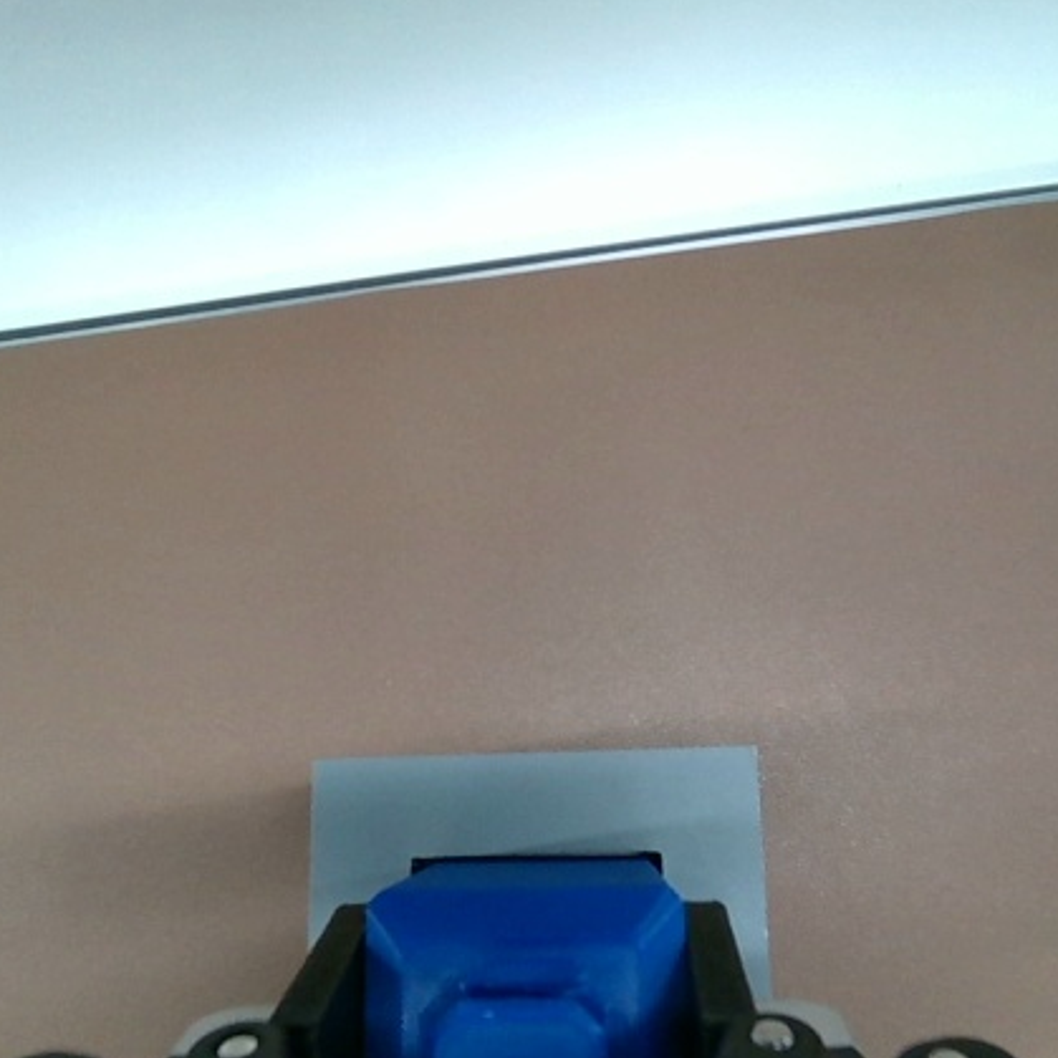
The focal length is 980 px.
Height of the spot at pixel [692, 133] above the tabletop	0.000 m
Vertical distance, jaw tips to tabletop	0.120 m
